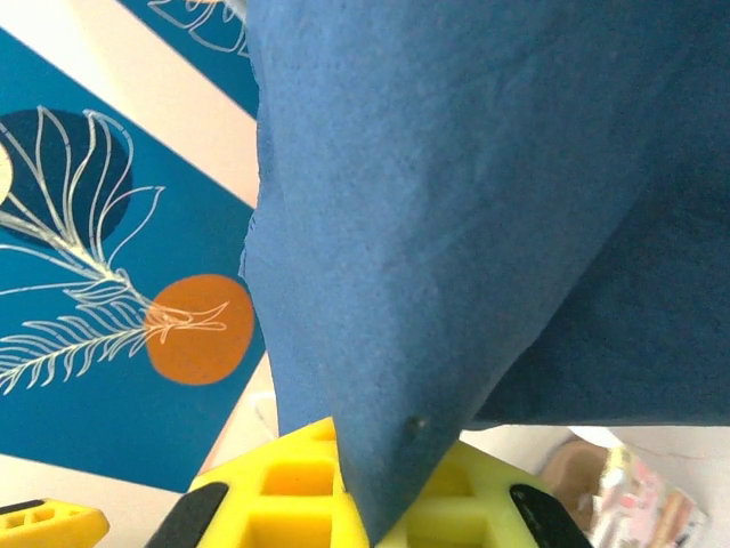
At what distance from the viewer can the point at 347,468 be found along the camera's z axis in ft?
0.218

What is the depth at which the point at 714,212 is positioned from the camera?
0.262 feet

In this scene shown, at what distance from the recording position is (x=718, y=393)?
0.085m

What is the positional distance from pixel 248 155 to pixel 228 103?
2.93 inches

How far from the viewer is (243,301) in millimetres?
673

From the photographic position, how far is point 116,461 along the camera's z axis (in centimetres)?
58.9

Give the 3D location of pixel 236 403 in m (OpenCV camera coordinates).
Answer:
(-0.194, 0.199, 0.687)

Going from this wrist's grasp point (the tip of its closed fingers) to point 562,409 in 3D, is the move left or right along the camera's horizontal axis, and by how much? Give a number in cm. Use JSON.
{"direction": "right", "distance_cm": 3.8}

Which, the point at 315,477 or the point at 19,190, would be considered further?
the point at 19,190

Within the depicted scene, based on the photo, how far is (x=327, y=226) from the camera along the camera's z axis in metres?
0.063

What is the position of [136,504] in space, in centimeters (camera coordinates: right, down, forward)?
(-31.2, 31.7, 61.2)

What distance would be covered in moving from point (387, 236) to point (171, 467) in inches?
27.50

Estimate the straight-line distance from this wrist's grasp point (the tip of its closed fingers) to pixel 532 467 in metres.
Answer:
0.423

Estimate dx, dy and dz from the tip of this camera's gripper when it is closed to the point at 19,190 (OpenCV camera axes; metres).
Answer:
(-0.379, -0.126, 0.394)

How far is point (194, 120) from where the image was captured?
0.595 m

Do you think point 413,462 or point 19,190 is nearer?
point 413,462

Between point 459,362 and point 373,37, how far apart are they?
0.044 metres

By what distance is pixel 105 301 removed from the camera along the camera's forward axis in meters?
0.556

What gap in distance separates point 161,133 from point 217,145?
0.074m

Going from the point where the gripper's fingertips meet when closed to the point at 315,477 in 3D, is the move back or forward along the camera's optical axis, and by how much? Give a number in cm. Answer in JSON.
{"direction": "back", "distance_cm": 2.2}

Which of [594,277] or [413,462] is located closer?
[413,462]

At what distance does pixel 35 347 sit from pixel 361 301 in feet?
1.965

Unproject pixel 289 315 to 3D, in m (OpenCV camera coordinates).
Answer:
(-0.021, 0.012, 0.125)

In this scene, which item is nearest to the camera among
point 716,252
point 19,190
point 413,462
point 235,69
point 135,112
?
point 413,462

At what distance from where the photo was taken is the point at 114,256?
1.824ft

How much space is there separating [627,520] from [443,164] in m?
0.257

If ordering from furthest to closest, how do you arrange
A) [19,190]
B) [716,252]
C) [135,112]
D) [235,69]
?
1. [235,69]
2. [135,112]
3. [19,190]
4. [716,252]
